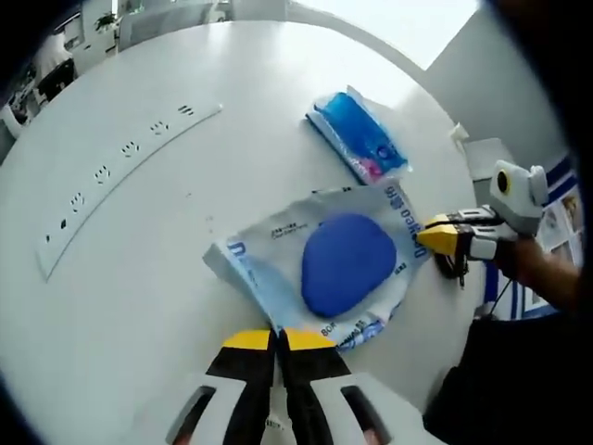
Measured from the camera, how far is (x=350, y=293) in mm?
152

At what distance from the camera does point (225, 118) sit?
0.202 meters

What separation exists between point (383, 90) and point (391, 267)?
16.59 inches

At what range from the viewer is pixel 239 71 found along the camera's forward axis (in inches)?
9.47

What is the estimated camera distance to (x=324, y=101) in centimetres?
25.1

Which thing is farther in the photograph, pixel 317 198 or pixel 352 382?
pixel 317 198

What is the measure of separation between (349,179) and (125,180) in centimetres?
25.6

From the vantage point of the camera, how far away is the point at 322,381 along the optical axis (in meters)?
0.053

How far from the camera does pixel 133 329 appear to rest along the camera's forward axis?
0.120 m

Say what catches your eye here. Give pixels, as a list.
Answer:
- white socket strip [120, 176]

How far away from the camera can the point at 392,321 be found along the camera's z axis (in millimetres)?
176

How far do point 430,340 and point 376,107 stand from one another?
1.301 feet

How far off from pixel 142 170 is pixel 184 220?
0.087 m

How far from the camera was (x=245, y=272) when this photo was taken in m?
0.121

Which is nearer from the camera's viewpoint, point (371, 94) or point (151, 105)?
point (151, 105)

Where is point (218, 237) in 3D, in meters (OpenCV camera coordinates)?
(-0.061, 0.003, 0.163)

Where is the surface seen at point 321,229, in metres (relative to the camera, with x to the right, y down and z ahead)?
(0.026, -0.004, 0.154)

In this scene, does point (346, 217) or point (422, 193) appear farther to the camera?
point (422, 193)
